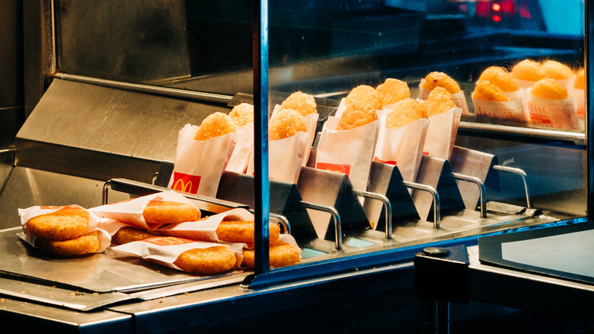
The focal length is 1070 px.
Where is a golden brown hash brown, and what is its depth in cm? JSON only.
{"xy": [70, 245], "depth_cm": 119.5}
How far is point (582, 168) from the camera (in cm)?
138.2
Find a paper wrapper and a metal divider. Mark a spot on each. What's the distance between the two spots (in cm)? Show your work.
Paper wrapper: at (172, 248), depth ≈ 117.2 cm
Metal divider: at (154, 189), depth ≈ 133.2 cm
Difference across the image ≈ 7.4 cm
Depth difference = 133.2 − 117.2 = 16.0 cm
Distance = √(difference across the image² + depth difference²) = √(7.4² + 16.0²) = 17.6 cm
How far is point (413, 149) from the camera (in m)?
1.323
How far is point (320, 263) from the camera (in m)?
1.166
